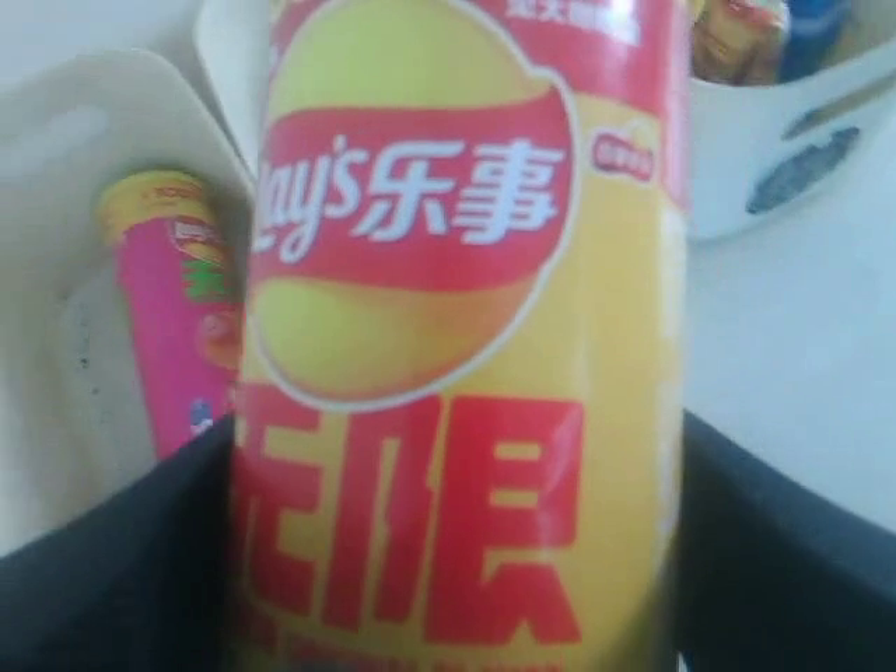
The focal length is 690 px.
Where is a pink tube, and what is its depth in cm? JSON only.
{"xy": [171, 315], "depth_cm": 36.5}
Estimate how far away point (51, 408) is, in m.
0.403
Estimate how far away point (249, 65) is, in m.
0.376
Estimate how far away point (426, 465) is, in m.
0.072
